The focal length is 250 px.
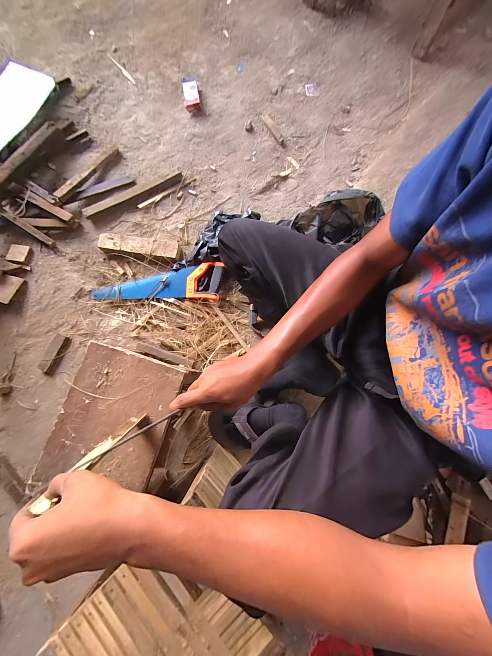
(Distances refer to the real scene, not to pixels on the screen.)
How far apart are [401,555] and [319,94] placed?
1.329 m

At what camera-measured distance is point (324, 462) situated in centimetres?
33.3

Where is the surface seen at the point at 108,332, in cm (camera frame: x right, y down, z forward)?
(-42.3, 1.5, 76.5)

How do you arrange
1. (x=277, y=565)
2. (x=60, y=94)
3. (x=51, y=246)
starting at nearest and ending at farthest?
(x=277, y=565) → (x=51, y=246) → (x=60, y=94)

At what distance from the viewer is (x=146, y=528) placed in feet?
0.731

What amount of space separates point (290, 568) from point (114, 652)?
1.237ft

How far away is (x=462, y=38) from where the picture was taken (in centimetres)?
96.3

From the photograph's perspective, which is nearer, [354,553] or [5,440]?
[354,553]

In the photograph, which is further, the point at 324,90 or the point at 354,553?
the point at 324,90

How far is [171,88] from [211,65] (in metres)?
0.190

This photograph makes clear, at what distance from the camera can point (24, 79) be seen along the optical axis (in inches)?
34.17

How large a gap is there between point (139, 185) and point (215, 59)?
24.95 inches

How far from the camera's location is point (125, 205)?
0.866 meters

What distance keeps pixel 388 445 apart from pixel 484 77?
53.90 inches

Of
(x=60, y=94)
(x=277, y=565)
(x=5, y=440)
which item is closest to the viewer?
(x=277, y=565)

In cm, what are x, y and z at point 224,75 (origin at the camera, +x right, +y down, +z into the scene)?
(-8.6, -99.1, 97.5)

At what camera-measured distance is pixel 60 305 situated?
0.777 m

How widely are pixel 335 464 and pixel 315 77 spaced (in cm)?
132.8

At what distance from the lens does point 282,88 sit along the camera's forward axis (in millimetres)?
956

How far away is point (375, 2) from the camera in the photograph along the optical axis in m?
1.004

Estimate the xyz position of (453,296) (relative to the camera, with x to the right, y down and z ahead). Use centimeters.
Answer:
(20.4, -3.1, 24.5)

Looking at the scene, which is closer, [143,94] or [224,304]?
[224,304]

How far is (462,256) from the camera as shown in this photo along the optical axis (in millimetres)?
253
